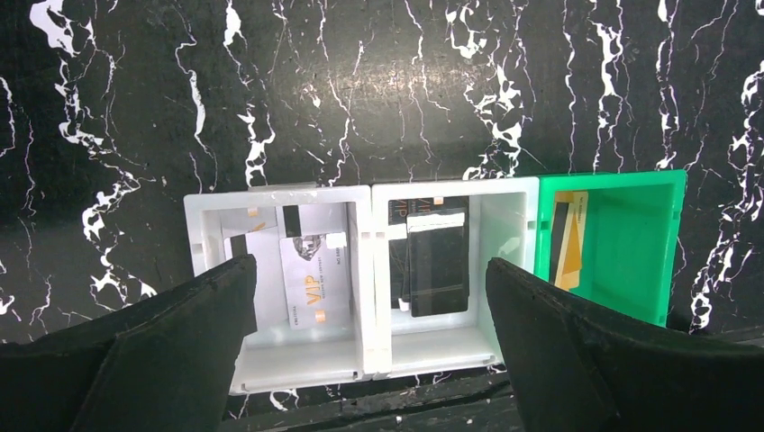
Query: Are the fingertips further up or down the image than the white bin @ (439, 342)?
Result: up
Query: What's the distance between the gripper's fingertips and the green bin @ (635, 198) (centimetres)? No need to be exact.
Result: 29
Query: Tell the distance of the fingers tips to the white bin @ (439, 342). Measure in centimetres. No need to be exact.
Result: 24
